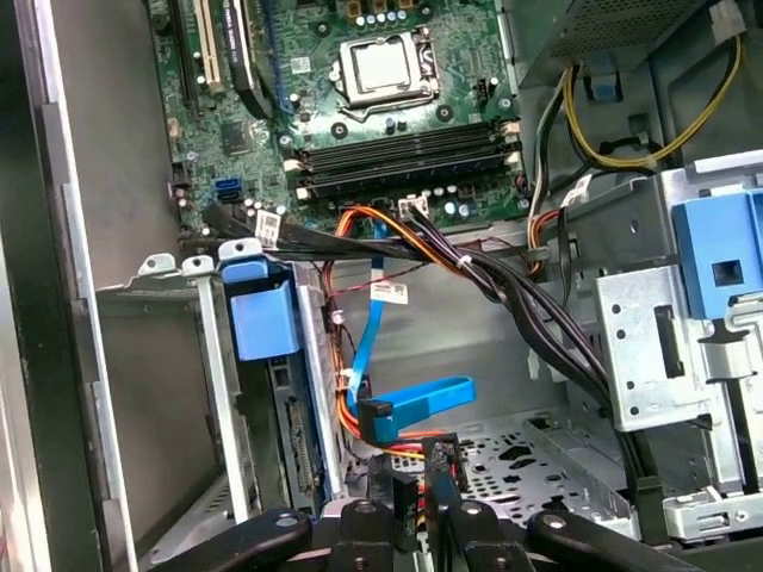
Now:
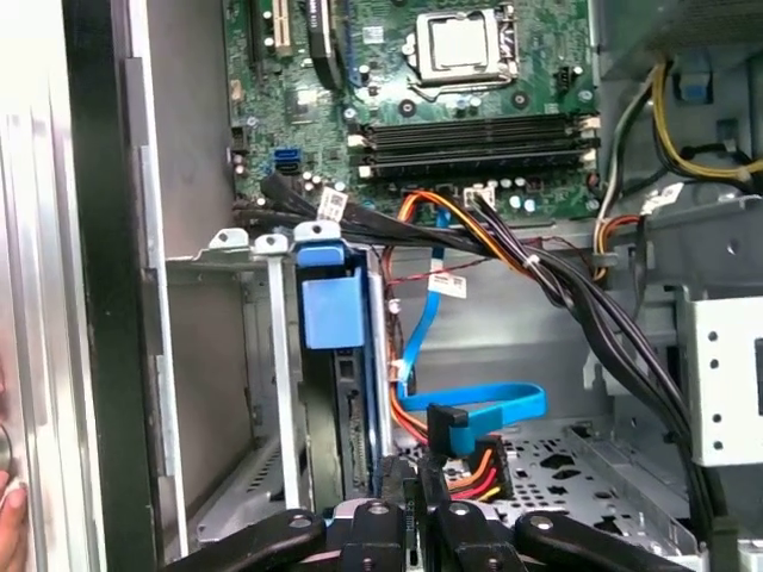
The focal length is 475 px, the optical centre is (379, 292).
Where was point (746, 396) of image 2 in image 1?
[654, 361]
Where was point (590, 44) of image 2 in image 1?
[504, 56]
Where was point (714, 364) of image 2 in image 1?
[621, 334]
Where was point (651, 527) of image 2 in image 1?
[594, 500]
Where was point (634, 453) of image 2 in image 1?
[588, 437]
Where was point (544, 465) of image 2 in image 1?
[502, 458]
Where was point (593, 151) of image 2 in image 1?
[515, 154]
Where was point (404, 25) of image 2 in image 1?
[329, 54]
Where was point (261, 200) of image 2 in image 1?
[206, 230]
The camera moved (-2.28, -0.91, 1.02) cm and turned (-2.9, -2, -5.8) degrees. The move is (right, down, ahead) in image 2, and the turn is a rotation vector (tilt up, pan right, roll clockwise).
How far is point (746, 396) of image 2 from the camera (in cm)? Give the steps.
Same point in image 1: (654, 361)
Lens distortion: small
With the camera's turn undone = (654, 361) rotated by (2.9, 2, 5.8) degrees = (667, 366)
Shift in x = 667 - 746 = -79 px
Pixels from centre = 667 - 379 = 288 px
Depth = (focal length * move right - pixels from centre * move ahead) / shift = (475 * (-2.28) - 288 * 1.02) / (-79) = (-1083 - 293.76) / (-79) = -1376.76 / (-79) = 17.4 cm
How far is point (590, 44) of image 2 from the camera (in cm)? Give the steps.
Same point in image 1: (504, 56)
Lens distortion: small
With the camera's turn undone = (504, 56) rotated by (2.9, 2, 5.8) degrees = (551, 38)
Shift in x = 551 - 590 = -39 px
Pixels from centre = 551 - 379 = 172 px
Depth = (focal length * move right - pixels from centre * move ahead) / shift = (475 * (-2.28) - 172 * 1.02) / (-39) = (-1083 - 175.44) / (-39) = -1258.44 / (-39) = 32.3 cm
